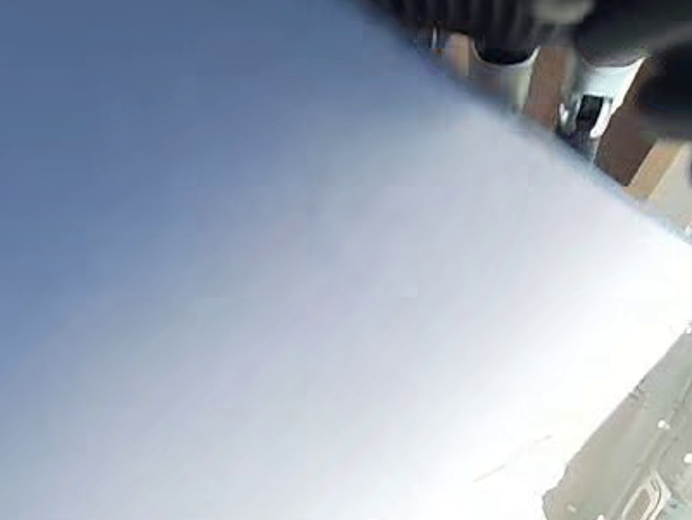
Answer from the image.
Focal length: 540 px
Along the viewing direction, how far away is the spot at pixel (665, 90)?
~75 millimeters
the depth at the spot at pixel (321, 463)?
~109 millimeters
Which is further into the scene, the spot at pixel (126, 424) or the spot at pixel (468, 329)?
the spot at pixel (468, 329)
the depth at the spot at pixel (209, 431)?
~87 millimeters
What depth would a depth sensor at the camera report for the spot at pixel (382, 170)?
~81 millimeters
